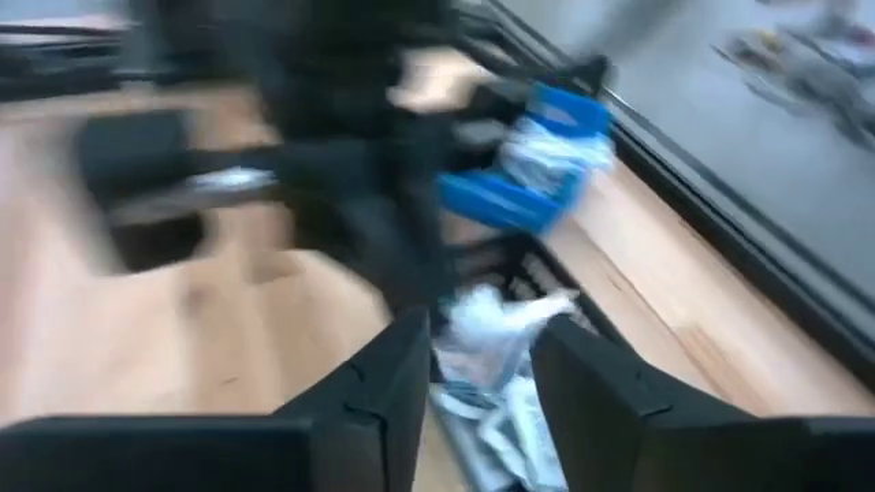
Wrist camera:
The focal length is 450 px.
[INFO] the black basket at 509,261 offset left or right: right by 37 millimetres
[INFO] TCP to the black basket at 509,261 along tool axis: 179 millimetres
